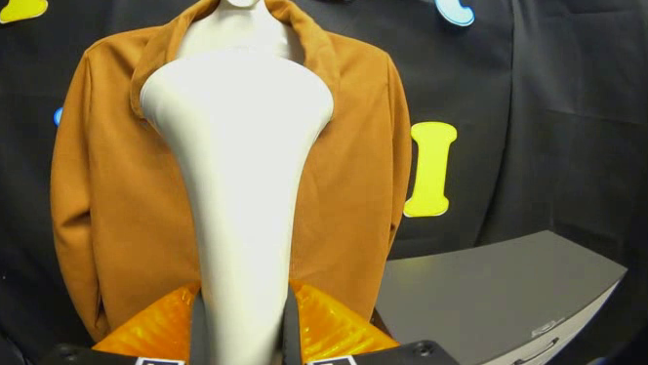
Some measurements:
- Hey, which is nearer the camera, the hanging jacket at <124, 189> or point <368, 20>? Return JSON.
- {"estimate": "hanging jacket at <124, 189>"}
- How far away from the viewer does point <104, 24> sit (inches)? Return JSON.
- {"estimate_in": 21.5}
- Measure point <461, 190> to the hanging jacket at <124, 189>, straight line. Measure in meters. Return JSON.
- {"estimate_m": 0.994}
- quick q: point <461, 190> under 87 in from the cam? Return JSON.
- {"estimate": true}
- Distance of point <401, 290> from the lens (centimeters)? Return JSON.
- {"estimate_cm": 45.8}
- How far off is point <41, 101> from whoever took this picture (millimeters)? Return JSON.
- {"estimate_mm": 512}
